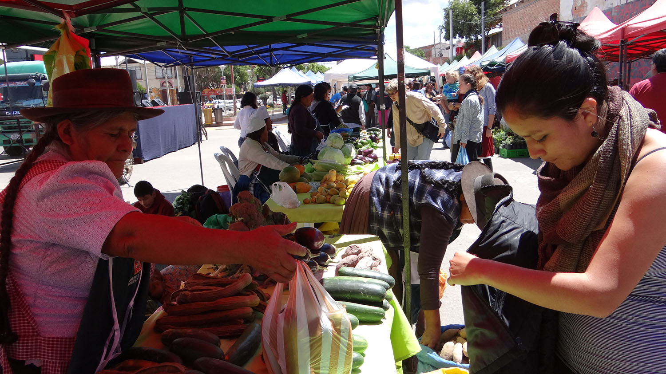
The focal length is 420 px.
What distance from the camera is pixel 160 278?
2480 millimetres

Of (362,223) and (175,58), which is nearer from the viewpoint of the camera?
(362,223)

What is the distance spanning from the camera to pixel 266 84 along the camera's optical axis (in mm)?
21109

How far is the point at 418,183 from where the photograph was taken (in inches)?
115

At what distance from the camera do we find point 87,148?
142 centimetres

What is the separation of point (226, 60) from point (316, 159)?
366cm

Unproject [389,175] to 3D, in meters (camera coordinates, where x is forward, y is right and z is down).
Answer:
(3.11, 0.42, -0.08)

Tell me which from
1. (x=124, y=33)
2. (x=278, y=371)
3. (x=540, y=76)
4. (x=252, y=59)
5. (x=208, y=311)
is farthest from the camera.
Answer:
(x=252, y=59)

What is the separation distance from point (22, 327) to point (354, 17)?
5.07 m

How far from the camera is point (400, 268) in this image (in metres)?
3.48

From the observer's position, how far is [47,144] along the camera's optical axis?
1.41m

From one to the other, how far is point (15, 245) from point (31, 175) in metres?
0.22

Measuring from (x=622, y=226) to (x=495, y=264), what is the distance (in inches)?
14.5

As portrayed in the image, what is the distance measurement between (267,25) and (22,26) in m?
2.81

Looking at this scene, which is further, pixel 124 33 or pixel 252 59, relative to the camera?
pixel 252 59

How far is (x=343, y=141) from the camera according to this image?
6801 mm

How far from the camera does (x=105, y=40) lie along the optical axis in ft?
17.4

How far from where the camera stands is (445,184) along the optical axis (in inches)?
110

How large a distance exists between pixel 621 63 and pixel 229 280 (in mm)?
9454

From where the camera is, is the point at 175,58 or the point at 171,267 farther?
the point at 175,58

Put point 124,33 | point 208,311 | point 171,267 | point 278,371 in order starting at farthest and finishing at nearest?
point 124,33
point 171,267
point 208,311
point 278,371

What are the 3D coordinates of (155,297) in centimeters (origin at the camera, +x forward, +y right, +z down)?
(242, -101, 63)

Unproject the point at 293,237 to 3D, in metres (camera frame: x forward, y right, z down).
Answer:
(1.91, -0.18, 0.23)
